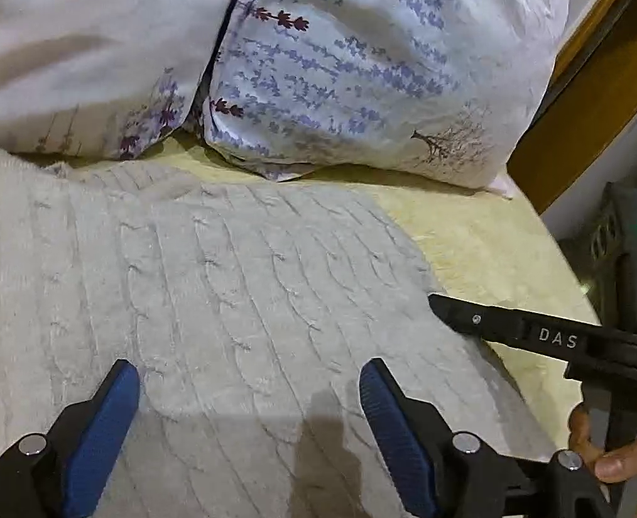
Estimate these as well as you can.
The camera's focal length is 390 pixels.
The depth of the surface at (x=443, y=468) is 7 centimeters.
Between the surface at (x=153, y=74) and the surface at (x=553, y=188), the lens is nearest to the surface at (x=153, y=74).
Between the surface at (x=551, y=421) and the surface at (x=116, y=160), the one more in the foreground is the surface at (x=116, y=160).
In this image, the depth of the surface at (x=362, y=55) is roughly 19 centimeters.
The z-distance from the camera to the surface at (x=450, y=274) is 29 centimeters.
The segment joining the surface at (x=443, y=468) and the surface at (x=450, y=274) has a length of 24 centimeters.
